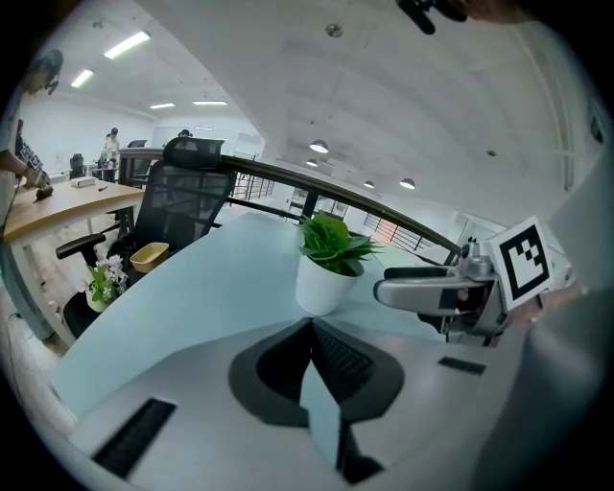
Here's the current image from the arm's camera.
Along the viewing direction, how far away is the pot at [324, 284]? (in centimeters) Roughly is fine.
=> 19 cm.
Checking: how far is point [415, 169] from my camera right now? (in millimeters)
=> 4159 mm.
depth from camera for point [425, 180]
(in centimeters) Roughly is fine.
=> 392 cm.
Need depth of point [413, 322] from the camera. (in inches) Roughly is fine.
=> 11 in.
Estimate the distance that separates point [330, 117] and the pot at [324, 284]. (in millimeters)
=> 5015 mm.
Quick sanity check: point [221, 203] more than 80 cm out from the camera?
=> No.
